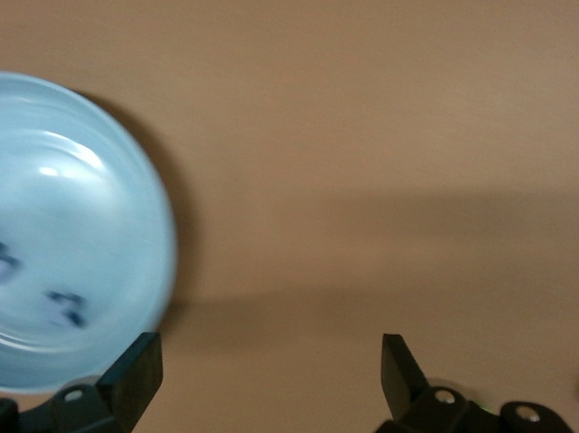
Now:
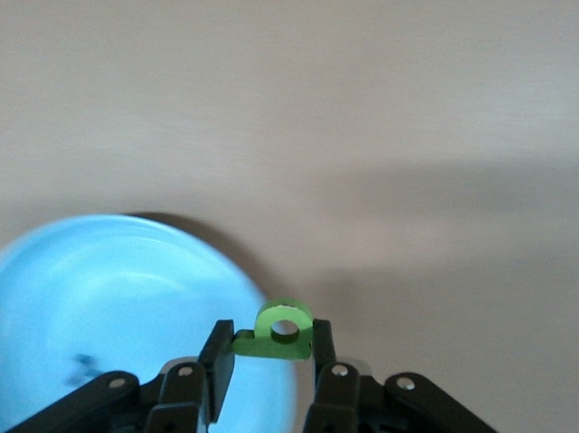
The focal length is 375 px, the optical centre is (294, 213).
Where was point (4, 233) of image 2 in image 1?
out of view
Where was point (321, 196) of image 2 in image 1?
[210, 77]
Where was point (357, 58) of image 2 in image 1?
out of view
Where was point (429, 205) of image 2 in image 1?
[308, 90]
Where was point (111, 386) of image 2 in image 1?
on the gripper
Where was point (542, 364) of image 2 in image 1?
[408, 244]
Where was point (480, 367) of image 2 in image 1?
[353, 245]
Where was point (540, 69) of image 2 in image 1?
out of view
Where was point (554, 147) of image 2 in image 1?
[419, 41]
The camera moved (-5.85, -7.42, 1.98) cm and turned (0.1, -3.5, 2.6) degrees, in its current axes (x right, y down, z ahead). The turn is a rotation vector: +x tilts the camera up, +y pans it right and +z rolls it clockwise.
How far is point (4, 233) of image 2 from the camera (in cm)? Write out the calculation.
Match in image 1: out of view, so can't triangulate
Depth by eye ≈ 24.0 cm
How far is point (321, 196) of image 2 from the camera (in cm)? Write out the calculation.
Match in image 1: (210, 77)
Lens distortion: small
Without the rotation = (210, 77) rotated by (-0.1, 3.5, -2.6) degrees = (228, 83)
Parallax in y = 83 - 196 = -113 px
Pixels from centre = 83 - 213 = -130 px
Depth = (focal length * move down - pixels from centre * move ahead) / parallax = (375 * (-7.42) - (-130) * 1.98) / (-113) = (-2782.5 - (-257.4)) / (-113) = -2525.1 / (-113) = 22.3 cm
